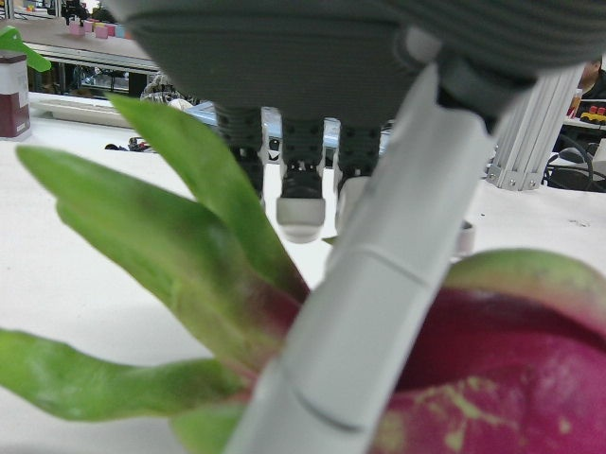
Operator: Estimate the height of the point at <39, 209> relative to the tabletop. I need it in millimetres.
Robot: 0
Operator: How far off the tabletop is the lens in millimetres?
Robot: 153
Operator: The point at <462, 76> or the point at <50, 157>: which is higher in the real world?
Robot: point at <462, 76>
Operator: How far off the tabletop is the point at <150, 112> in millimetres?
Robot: 129
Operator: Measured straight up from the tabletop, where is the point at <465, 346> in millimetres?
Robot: 103
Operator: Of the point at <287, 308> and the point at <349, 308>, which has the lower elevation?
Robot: point at <287, 308>
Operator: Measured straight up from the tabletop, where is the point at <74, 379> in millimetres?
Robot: 44
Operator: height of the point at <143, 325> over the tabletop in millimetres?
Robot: 0
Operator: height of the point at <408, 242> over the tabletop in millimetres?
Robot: 127
